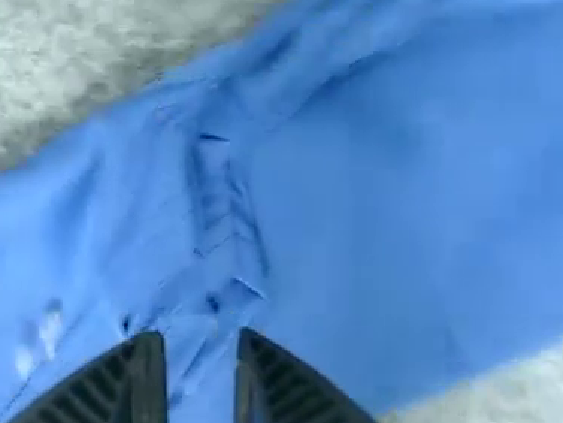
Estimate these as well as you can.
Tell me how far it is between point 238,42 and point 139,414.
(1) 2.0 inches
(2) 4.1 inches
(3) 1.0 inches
2
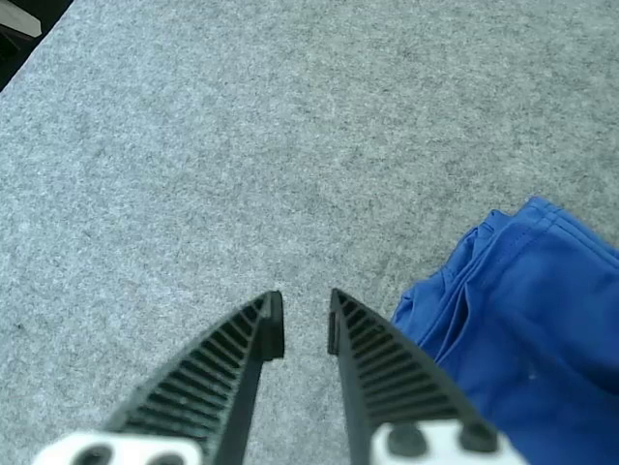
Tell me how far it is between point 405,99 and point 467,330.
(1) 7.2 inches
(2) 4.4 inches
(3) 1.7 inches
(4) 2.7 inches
1
